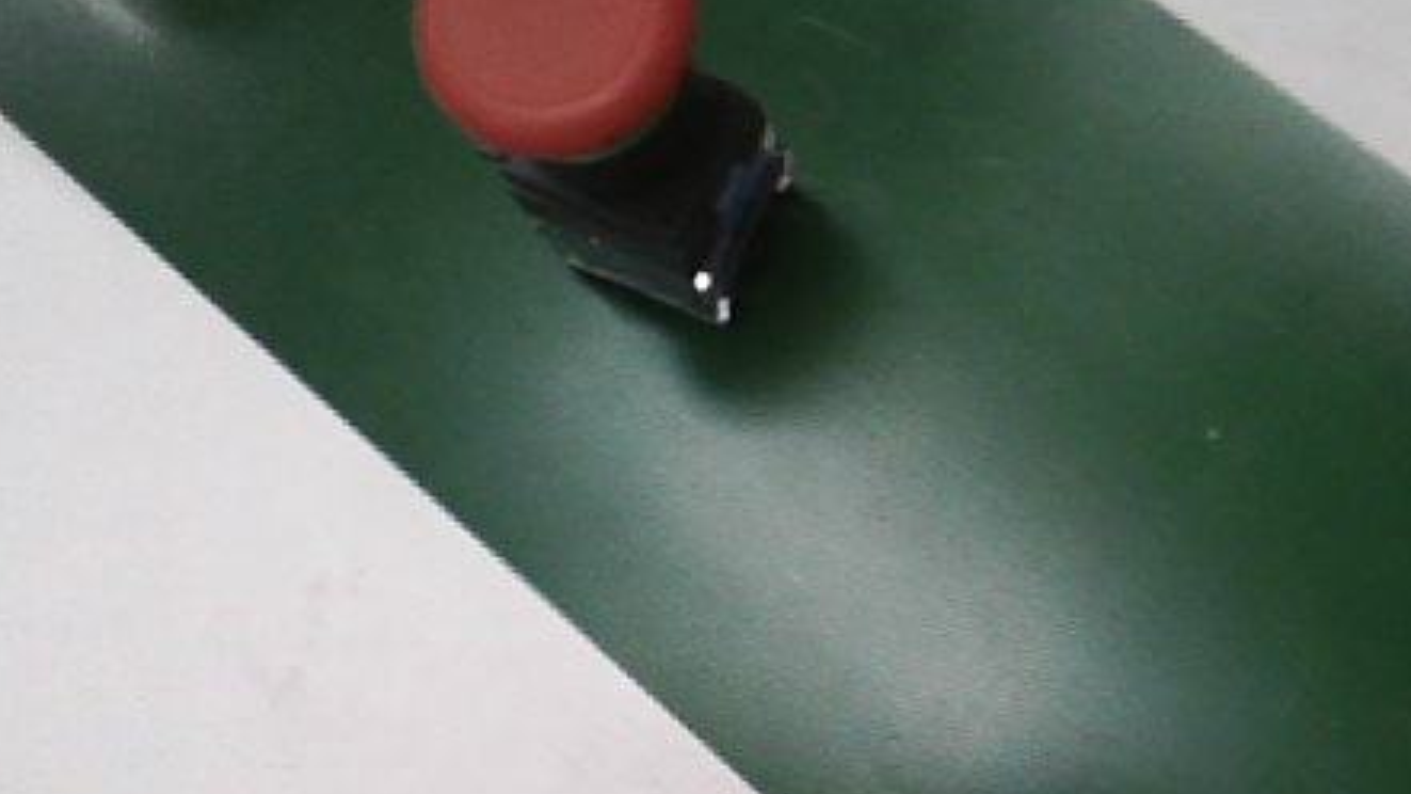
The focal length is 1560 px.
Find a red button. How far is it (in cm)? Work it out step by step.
Position in the image: (551, 8)
Endpoints: (417, 17), (692, 17)
Size in pixels = 692 − 417 = 275 px
Actual size ≈ 3.3 cm
Distance = focal length × actual size ÷ size in pixels = 1560 × 3.3 ÷ 275 = 18.7 cm
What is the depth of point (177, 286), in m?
0.332
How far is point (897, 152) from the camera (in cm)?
24.9
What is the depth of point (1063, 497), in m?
0.239
